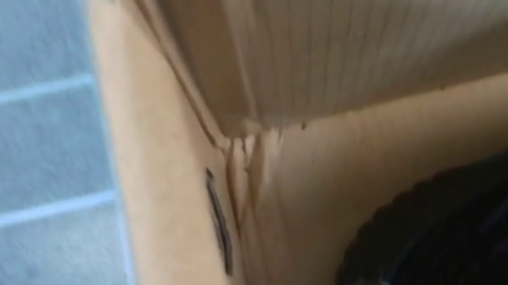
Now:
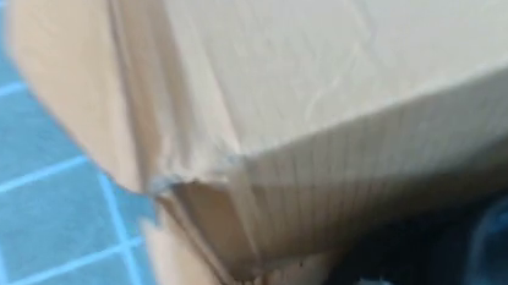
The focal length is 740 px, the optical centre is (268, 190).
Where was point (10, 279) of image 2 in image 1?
out of view
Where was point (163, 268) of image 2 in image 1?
[105, 49]
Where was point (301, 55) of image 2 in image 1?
out of view
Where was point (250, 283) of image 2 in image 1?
[240, 140]
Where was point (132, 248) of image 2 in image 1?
hidden
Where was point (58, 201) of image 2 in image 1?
[23, 13]
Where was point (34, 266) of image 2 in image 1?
out of view
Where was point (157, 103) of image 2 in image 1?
out of view
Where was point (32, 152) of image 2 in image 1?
out of view
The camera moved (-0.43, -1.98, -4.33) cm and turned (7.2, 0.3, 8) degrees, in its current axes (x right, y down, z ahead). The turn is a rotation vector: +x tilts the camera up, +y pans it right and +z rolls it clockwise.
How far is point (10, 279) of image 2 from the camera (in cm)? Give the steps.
Match in image 1: out of view, so can't triangulate
Depth by eye: about 29.2 cm
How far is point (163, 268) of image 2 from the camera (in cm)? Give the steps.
Match in image 1: (105, 49)
Lens distortion: small
With the camera's turn undone = (105, 49) rotated by (-7.2, -0.3, -8) degrees = (92, 167)
Parallax in y = 167 - 268 = -101 px
Pixels from centre = 167 - 190 = -23 px
Depth = (focal length * move down - pixels from centre * move ahead) / parallax = (740 * (-1.98) - (-23) * (-4.33)) / (-101) = (-1465.2 - 99.59) / (-101) = -1564.79 / (-101) = 15.5 cm
